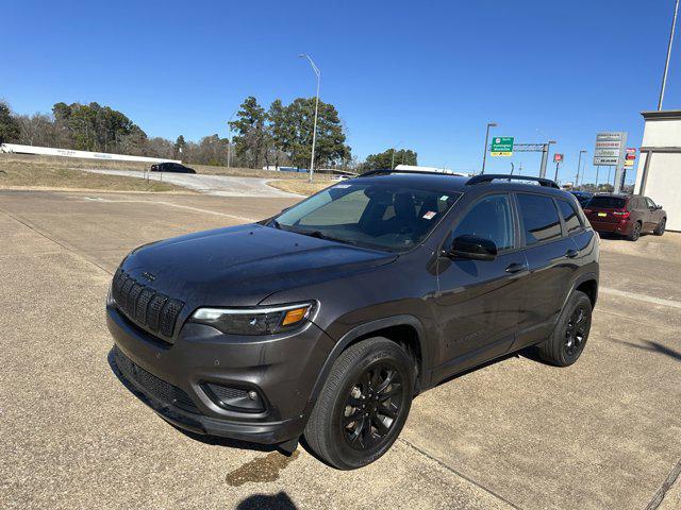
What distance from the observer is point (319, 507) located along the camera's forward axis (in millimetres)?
2473

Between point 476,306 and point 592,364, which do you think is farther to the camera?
point 592,364

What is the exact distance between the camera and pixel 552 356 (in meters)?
4.54

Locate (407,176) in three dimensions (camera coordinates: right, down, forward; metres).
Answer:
(0.59, -0.69, 4.25)

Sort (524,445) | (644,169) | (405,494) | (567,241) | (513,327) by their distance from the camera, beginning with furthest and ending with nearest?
(644,169) > (567,241) > (513,327) > (524,445) > (405,494)

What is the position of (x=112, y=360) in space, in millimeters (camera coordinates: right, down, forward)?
(-1865, 865, 3951)

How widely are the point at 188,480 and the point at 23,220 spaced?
1162 cm

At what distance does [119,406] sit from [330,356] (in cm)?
172

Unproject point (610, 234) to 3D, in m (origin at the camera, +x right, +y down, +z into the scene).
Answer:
(10.58, -0.81, 18.97)

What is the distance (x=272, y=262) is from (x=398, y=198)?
1.43 m

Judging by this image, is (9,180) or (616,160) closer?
(9,180)

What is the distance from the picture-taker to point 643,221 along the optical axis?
18.0 m

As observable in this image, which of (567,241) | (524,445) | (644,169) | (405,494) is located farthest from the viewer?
(644,169)

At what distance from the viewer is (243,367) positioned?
2.30 metres

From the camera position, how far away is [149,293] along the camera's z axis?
2.67 m

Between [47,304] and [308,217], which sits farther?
[47,304]

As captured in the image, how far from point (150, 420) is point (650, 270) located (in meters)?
12.0

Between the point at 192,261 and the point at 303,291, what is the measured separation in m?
0.77

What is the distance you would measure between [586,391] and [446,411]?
1477mm

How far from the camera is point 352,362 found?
2592 mm

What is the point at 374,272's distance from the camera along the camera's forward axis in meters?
2.79

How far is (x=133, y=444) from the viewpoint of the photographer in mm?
2859

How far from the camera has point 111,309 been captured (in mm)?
3111
